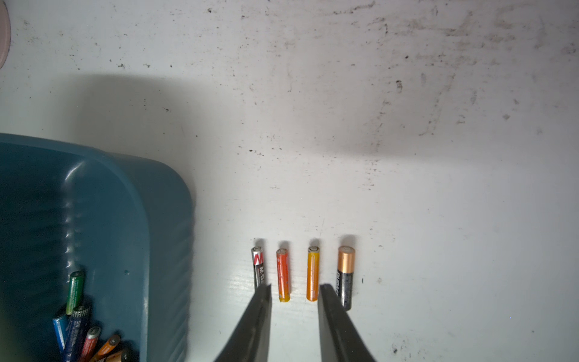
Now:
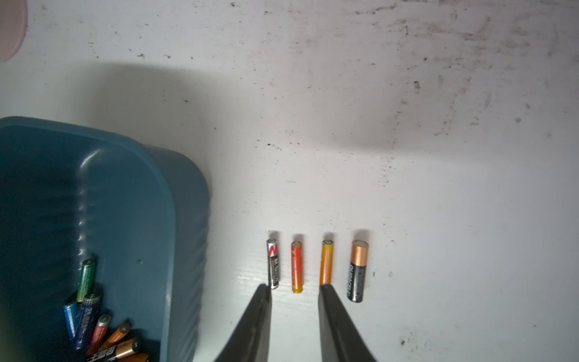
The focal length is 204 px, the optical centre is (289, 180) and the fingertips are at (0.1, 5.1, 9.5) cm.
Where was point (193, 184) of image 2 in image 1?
[171, 194]
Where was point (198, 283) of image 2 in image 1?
[184, 293]
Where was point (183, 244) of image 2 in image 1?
[164, 254]
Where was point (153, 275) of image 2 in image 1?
[138, 285]
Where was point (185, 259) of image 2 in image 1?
[167, 269]
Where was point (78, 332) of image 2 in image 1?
[67, 345]
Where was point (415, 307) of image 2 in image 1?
[406, 313]
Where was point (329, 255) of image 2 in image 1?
[315, 262]
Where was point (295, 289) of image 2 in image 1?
[282, 297]
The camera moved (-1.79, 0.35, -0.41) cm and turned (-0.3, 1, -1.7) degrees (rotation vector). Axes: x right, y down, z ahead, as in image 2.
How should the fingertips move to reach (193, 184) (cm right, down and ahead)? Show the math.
Same point in image 1: (171, 194)
Lens distortion: small
Without the rotation = (171, 194) rotated by (0.3, -1, 1.7) degrees = (166, 189)
Parallax in x = 166 - 193 = -27 px
Pixels from centre = 166 - 289 = -123 px
Depth = (focal length * move right - pixels from centre * move ahead) / parallax = (204 * (-1.79) - (-123) * (-0.41)) / (-27) = (-365.16 - 50.43) / (-27) = -415.59 / (-27) = 15.4 cm
Right of the camera = (x - centre x) * depth / focal length = (193 - 289) * 15.4 / 204 = -7.2 cm
Down from the camera = (y - centre y) * depth / focal length = (184 - 180) * 15.4 / 204 = 0.3 cm
Offset = (right, down, depth) - fingertips = (-7.2, 0.3, 15.4) - (0.1, 5.1, 9.5) = (-7.3, -4.8, 5.9) cm
Between the fingers? no
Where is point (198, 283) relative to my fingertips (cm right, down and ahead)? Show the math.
Same point in image 1: (184, 293)
Lens distortion: small
Without the rotation = (184, 293) rotated by (0.3, -1, 1.7) degrees = (176, 289)
Parallax in x = 176 - 198 = -22 px
Pixels from centre = 176 - 289 = -113 px
Depth = (focal length * move right - pixels from centre * move ahead) / parallax = (204 * (-1.79) - (-113) * (-0.41)) / (-22) = (-365.16 - 46.33) / (-22) = -411.49 / (-22) = 18.7 cm
Right of the camera: about -8.4 cm
Down from the camera: about 8.8 cm
Offset = (right, down, depth) - fingertips = (-8.4, 8.8, 18.7) - (0.1, 5.1, 9.5) = (-8.5, 3.7, 9.2) cm
Between the fingers? no
